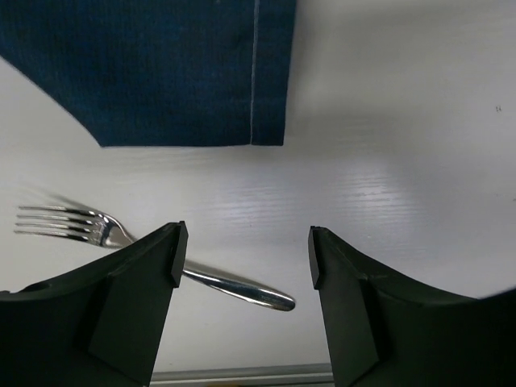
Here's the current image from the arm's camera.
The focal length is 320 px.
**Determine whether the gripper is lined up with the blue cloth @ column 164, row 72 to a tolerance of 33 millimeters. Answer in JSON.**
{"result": false}

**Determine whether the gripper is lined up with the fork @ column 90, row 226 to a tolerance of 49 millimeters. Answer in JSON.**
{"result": false}

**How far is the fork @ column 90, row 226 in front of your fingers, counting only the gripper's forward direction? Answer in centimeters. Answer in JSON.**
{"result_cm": 3.8}

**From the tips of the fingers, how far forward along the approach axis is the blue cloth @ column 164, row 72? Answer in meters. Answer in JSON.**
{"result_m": 0.057}

